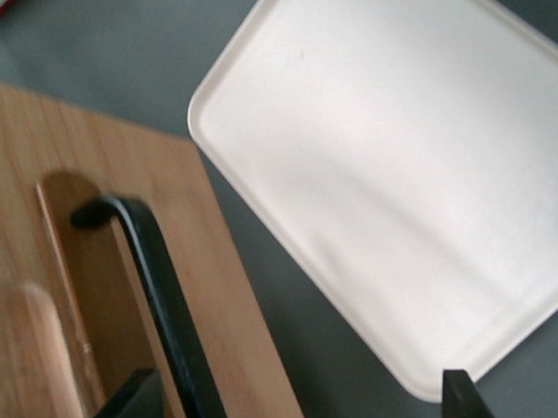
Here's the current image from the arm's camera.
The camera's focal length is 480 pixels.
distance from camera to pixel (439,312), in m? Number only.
0.371

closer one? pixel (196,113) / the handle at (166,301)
handle at (166,301)

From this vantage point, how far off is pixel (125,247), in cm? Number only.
22.7

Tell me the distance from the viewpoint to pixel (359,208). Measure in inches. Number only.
16.2

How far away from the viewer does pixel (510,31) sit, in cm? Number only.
34.9

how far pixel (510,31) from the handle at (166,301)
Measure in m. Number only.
0.322

